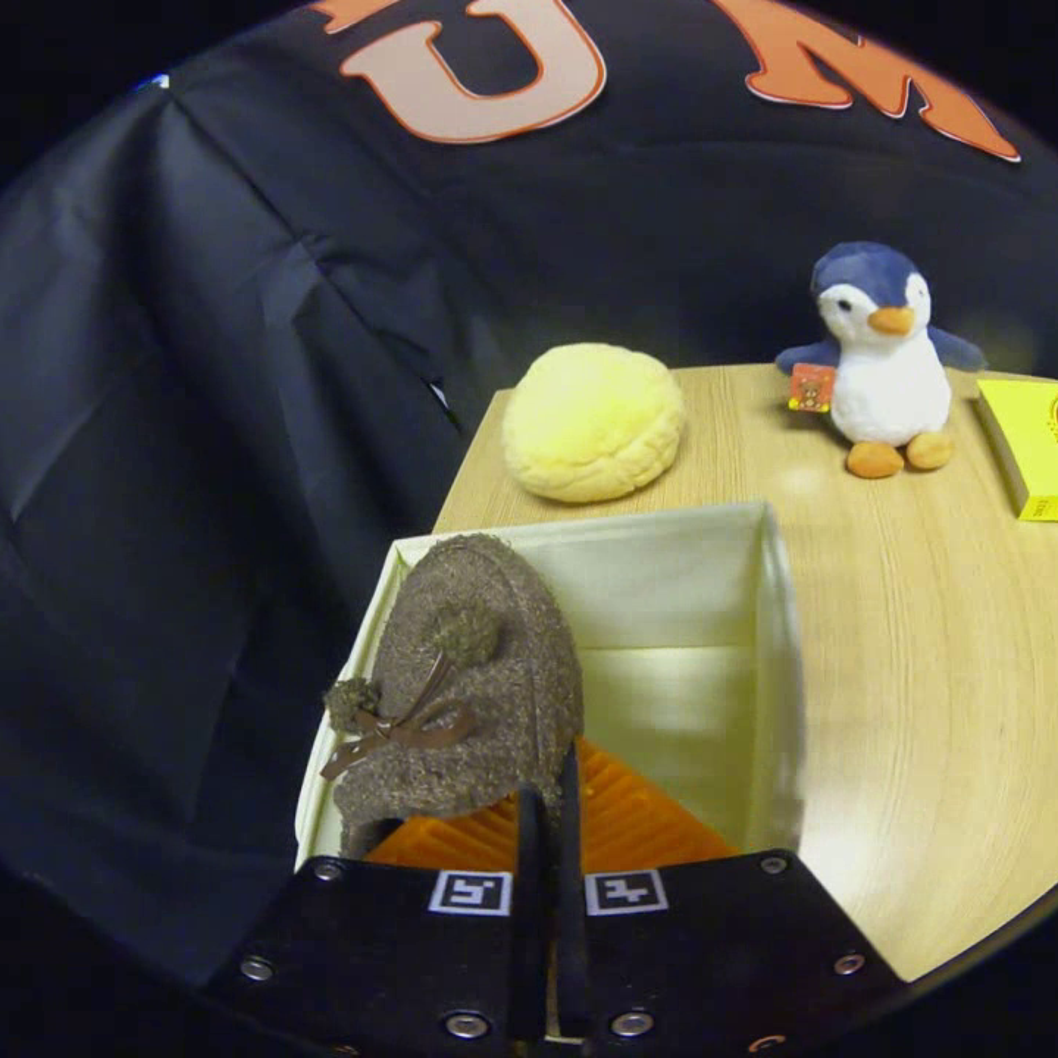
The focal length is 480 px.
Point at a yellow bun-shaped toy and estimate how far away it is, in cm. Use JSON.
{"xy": [592, 409], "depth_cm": 36.2}
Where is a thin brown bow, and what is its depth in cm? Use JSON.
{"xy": [437, 710], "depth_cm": 12.5}
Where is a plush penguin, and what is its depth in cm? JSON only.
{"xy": [886, 350], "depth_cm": 28.0}
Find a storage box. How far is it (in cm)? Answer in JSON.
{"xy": [672, 578], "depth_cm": 23.5}
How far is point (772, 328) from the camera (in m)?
0.520
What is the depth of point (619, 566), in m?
0.234
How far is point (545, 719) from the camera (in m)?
0.126
